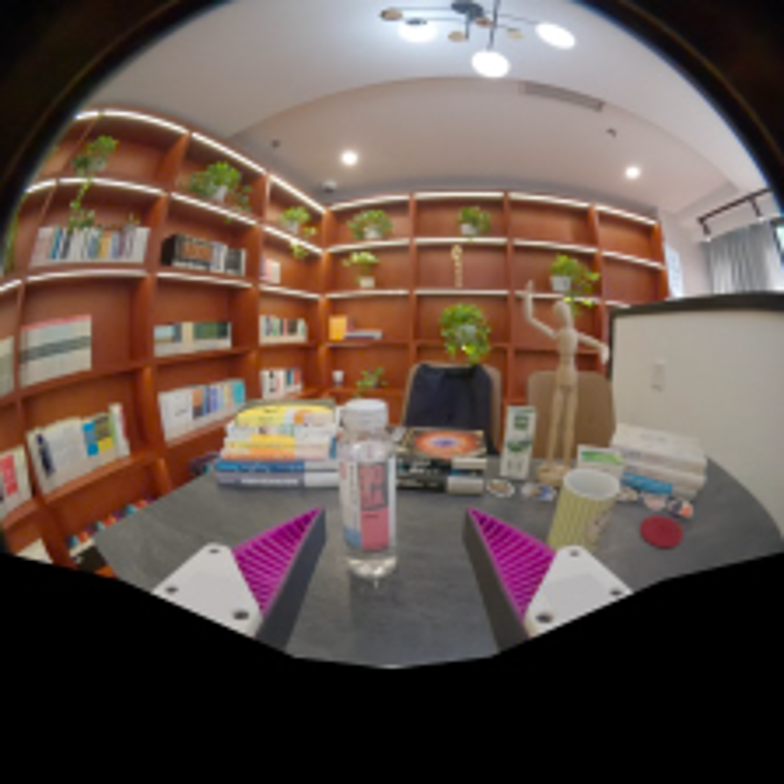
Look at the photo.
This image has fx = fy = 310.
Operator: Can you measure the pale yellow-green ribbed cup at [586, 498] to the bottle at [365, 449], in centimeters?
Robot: 24.1 cm
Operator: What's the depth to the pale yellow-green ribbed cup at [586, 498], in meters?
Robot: 0.266 m
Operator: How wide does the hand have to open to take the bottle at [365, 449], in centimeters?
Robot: 4.8 cm
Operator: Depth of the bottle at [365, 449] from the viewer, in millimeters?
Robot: 256 mm
